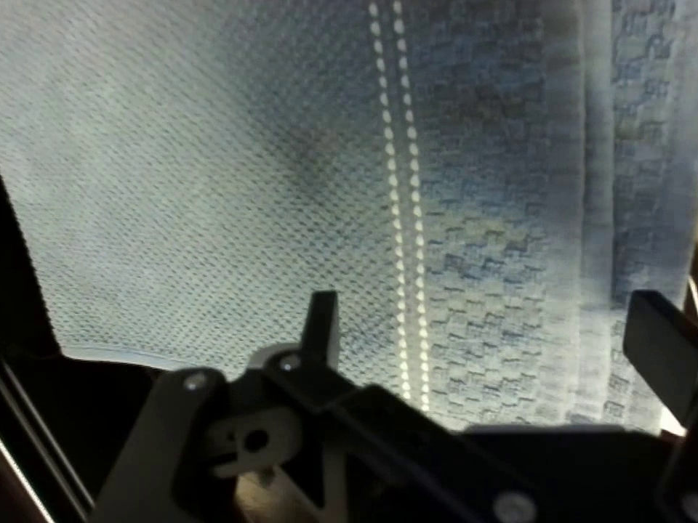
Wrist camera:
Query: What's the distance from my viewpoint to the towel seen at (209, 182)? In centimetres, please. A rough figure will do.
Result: 24 centimeters.
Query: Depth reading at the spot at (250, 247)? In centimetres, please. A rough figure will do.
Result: 25 centimeters.
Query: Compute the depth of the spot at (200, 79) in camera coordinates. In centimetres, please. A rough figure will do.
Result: 22 centimeters.
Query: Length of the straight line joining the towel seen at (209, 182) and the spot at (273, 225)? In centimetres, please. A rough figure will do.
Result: 4 centimeters.
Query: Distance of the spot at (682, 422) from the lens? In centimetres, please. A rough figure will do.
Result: 13 centimeters.
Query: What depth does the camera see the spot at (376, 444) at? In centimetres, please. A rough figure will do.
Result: 8 centimeters.
